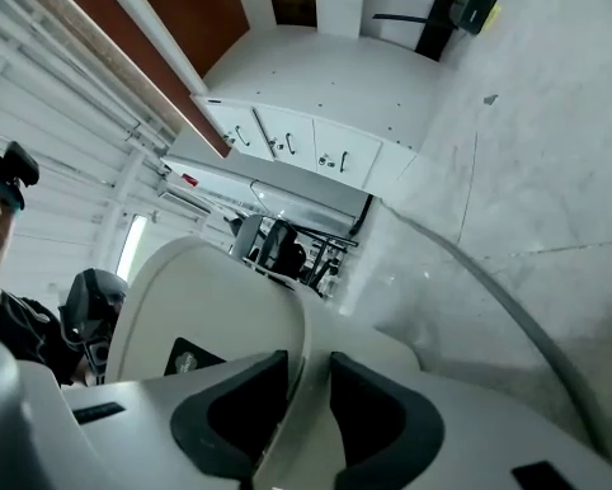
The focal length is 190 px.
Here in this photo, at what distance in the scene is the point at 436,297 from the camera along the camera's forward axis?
0.159 m

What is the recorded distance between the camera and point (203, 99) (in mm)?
506

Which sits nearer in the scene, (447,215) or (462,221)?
(462,221)

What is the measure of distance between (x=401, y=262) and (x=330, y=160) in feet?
1.491

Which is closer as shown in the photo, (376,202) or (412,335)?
(412,335)

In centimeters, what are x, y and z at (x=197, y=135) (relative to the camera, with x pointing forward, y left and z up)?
(119.7, 78.1, 80.4)

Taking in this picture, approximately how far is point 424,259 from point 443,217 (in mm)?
56

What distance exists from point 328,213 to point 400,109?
2.180 ft

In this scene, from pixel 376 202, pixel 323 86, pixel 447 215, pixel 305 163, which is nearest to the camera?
pixel 447 215

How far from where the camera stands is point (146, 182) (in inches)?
90.92

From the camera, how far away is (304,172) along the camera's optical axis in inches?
42.66

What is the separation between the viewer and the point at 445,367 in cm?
10.7

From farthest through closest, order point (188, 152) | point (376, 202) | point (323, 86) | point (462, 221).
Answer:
point (188, 152) → point (376, 202) → point (323, 86) → point (462, 221)

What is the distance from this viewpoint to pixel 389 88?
0.440 m

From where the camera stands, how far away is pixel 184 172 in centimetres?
131.3

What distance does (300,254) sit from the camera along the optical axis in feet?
5.151

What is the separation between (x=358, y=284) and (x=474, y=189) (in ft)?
1.354

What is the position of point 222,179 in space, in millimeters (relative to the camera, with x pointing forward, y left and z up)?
(1172, 539, 430)

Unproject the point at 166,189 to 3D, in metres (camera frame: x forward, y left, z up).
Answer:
(2.459, 2.050, 0.844)

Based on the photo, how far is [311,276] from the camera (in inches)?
56.01

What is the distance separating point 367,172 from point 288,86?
0.348 m

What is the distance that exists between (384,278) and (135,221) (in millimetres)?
2887

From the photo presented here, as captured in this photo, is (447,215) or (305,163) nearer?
(447,215)
